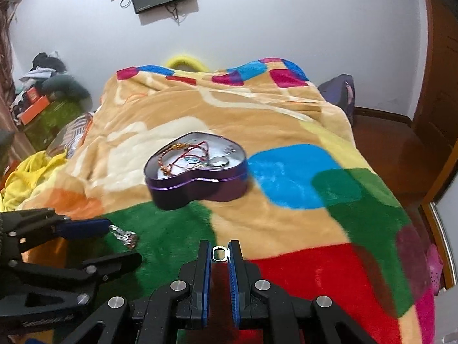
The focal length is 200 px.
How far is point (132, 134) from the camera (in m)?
0.315
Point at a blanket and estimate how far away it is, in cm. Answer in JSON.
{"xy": [321, 225], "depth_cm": 14.5}
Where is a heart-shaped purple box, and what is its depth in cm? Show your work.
Location: (215, 180)
Endpoints: (144, 176), (246, 161)
Size in the image = √((246 − 144)² + (176 − 161)²) = 103 px
Real size ≈ 9.5 cm
Distance from the camera = focal length × real size ÷ size in the image = 200 × 9.5 ÷ 103 = 18.4 cm
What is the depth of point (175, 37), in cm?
101.7
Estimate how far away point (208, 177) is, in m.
0.173
